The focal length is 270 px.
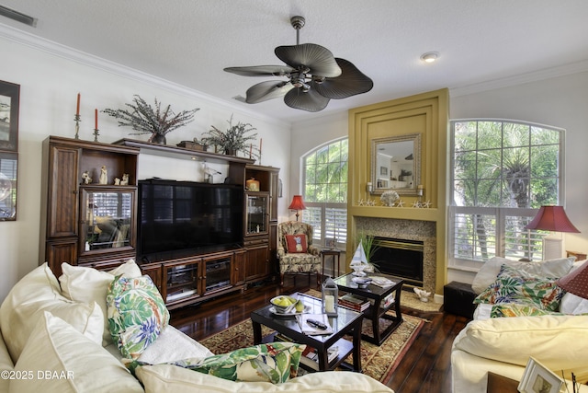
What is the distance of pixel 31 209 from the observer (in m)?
2.67

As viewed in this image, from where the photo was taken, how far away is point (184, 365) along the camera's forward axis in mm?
833

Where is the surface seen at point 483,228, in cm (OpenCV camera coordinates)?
(258, 44, 368)

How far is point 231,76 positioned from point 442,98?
9.41ft

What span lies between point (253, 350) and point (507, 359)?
121 centimetres

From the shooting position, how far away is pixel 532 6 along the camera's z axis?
83.8 inches

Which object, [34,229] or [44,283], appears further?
[34,229]

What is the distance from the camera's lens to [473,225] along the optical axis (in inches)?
148

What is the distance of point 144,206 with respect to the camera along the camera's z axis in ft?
10.2

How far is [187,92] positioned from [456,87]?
3745mm

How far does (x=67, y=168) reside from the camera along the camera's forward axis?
2541mm

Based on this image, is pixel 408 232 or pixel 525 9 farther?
pixel 408 232

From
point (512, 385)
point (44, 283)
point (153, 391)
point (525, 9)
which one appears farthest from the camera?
point (525, 9)

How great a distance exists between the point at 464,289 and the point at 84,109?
4841mm

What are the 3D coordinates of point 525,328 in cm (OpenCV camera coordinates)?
(105, 60, 123)

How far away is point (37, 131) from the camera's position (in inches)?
106

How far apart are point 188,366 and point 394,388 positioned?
1.83 meters

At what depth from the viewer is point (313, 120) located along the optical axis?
5258mm

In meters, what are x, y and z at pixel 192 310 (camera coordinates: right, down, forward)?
(-1.26, 1.41, 3.36)

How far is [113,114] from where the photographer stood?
3125 millimetres

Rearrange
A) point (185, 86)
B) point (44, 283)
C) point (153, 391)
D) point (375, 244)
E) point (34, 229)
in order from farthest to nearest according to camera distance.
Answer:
point (375, 244) → point (185, 86) → point (34, 229) → point (44, 283) → point (153, 391)

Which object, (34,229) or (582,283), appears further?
(34,229)

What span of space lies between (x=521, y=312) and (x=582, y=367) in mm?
503
